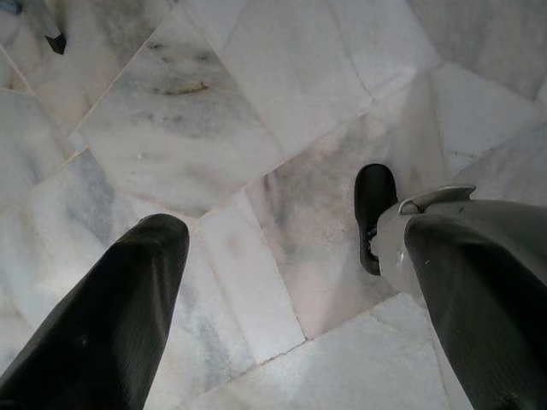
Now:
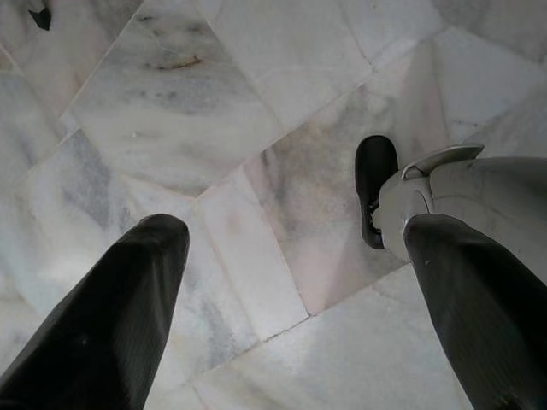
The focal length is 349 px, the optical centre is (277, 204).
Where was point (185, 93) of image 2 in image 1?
[190, 117]
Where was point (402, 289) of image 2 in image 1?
[399, 316]
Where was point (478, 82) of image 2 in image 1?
[474, 116]
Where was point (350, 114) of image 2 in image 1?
[351, 142]
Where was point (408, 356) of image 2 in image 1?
[404, 384]
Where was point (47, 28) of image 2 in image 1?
[61, 52]
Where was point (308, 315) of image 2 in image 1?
[306, 339]
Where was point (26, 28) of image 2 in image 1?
[41, 52]
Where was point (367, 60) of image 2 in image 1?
[367, 91]
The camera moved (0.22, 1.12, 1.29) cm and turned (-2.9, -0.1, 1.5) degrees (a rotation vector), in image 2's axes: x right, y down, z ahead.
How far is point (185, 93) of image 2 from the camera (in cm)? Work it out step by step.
In image 1: (190, 117)
Lens distortion: small
Without the rotation = (190, 117) rotated by (2.9, 0.1, -1.5) degrees = (187, 100)
Parallax in y = 100 - 93 = 7 px, too small to triangulate
Estimated depth ≈ 63.7 cm
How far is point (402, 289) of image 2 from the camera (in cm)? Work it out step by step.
In image 1: (399, 316)
Lens distortion: small
Without the rotation = (399, 316) rotated by (2.9, 0.1, -1.5) degrees = (401, 294)
Parallax in y = 294 - 289 = 5 px, too small to triangulate
Estimated depth ≈ 63.4 cm
